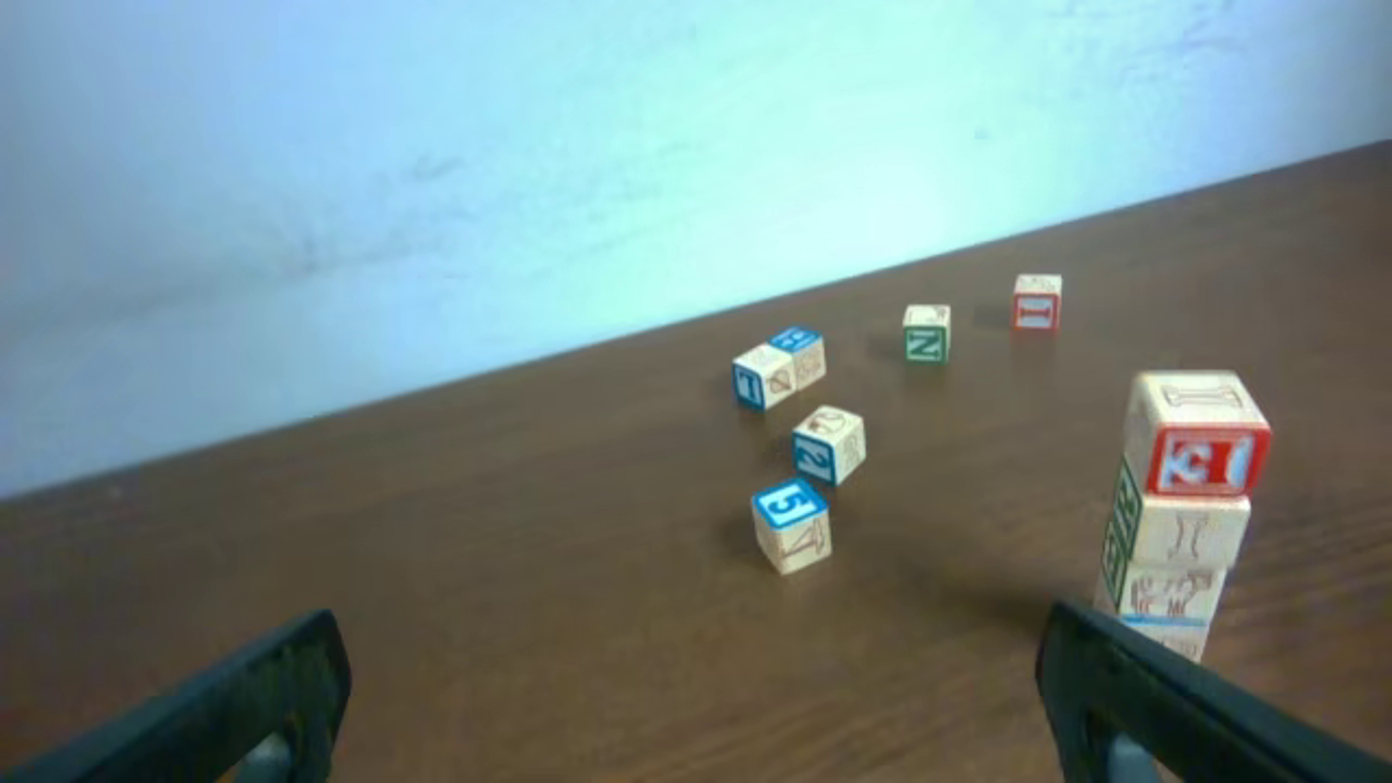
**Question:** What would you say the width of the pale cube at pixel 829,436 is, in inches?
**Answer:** 2 inches

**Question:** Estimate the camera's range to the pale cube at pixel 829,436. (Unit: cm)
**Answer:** 40 centimeters

